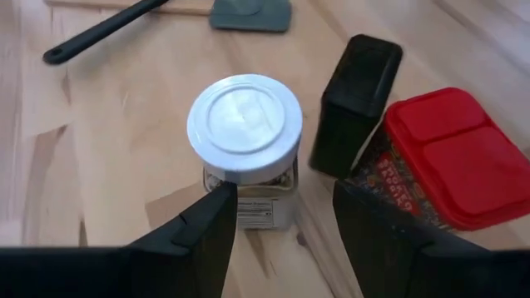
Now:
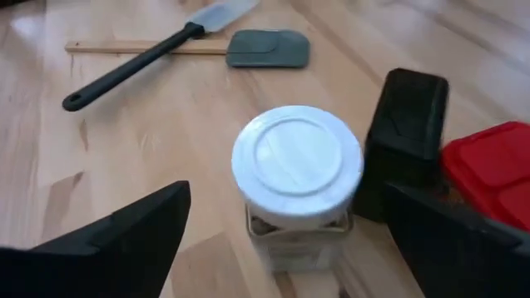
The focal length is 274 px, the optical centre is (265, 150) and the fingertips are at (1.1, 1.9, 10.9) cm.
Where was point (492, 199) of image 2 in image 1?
[418, 152]
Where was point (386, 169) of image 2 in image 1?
[338, 125]
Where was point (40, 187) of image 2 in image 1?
[24, 139]
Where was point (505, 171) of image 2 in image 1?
[433, 128]
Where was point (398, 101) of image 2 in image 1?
[355, 65]
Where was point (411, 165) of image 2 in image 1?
[357, 121]
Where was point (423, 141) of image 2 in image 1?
[369, 101]
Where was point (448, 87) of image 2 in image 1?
[402, 54]
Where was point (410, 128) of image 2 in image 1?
[361, 89]
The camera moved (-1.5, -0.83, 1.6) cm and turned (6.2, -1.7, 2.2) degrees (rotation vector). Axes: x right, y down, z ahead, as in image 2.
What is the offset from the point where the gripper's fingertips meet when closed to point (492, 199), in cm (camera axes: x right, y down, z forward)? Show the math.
Same point in image 1: (418, 152)
Lens distortion: small
With the camera's turn undone = (418, 152) rotated by (-6.2, 1.7, -2.2) degrees = (430, 176)
Parallax in x = 430 − 492 = -62 px
Pixels from centre = 430 − 265 = 165 px
Depth = (focal length × move right − pixels from centre × move ahead) ÷ parallax = (274 × (-1.5) − 165 × 1.6) ÷ (-62) = (-411 − 264) ÷ (-62) = -675 ÷ (-62) = 10.9 cm
Right of the camera ≈ 9.2 cm
Down from the camera ≈ 2.0 cm
Offset = (right, down, depth) − fingertips = (9.2, 2.0, 10.9) − (1.1, 1.9, 10.9) = (8.1, 0.1, 0.0) cm
Between the fingers? no
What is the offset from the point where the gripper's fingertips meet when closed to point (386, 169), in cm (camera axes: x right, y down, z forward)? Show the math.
Same point in image 1: (338, 125)
Lens distortion: small
With the camera's turn undone = (338, 125) rotated by (-6.2, 1.7, -2.2) degrees = (346, 152)
Parallax in x = 346 − 386 = -40 px
Pixels from centre = 346 − 265 = 81 px
Depth = (focal length × move right − pixels from centre × move ahead) ÷ parallax = (274 × (-1.5) − 81 × 1.6) ÷ (-40) = (-411 − 129.6) ÷ (-40) = -540.6 ÷ (-40) = 13.5 cm
Right of the camera = (x − centre x) × depth ÷ focal length = (386 − 265) × 13.5 ÷ 274 = 6.0 cm
Down from the camera = (y − centre y) × depth ÷ focal length = (169 − 150) × 13.5 ÷ 274 = 0.9 cm
Offset = (right, down, depth) − fingertips = (6.0, 0.9, 13.5) − (1.1, 1.9, 10.9) = (4.9, -1.0, 2.6) cm
Between the fingers? no
